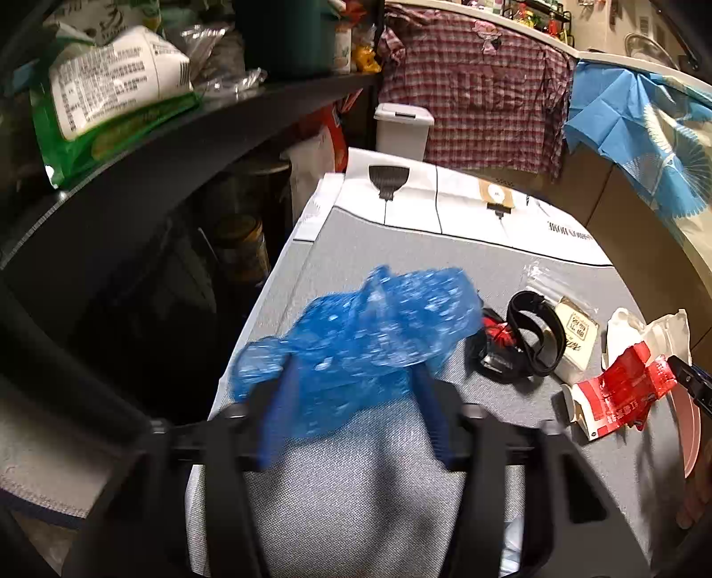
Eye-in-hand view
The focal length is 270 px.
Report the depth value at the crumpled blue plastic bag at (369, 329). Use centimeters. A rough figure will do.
around 11 cm
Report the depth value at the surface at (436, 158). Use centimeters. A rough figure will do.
around 101 cm
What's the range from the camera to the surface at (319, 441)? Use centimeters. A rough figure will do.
around 15 cm
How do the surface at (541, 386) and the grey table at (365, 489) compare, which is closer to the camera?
the grey table at (365, 489)
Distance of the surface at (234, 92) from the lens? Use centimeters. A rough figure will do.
around 20 cm
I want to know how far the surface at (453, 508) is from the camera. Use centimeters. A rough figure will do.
around 12 cm
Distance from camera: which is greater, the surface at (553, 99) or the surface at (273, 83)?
the surface at (553, 99)
